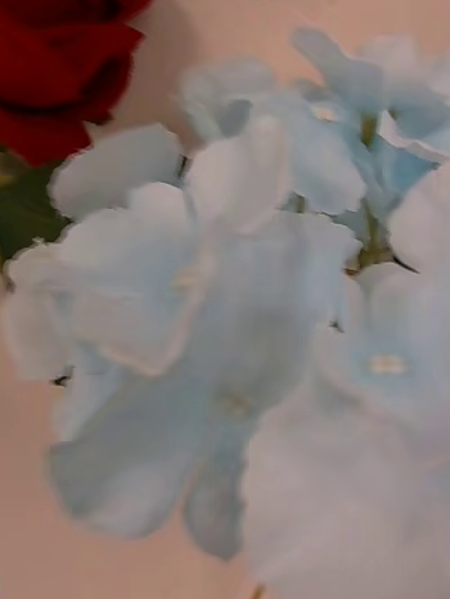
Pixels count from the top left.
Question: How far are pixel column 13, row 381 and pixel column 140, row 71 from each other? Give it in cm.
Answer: approx. 15.0 cm

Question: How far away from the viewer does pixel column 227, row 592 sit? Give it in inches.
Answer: approx. 9.1 in

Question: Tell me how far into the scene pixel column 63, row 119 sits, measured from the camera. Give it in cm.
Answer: approx. 19.1 cm

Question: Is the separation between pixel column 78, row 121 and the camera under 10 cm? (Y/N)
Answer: N

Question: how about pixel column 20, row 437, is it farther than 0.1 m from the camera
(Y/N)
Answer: Y

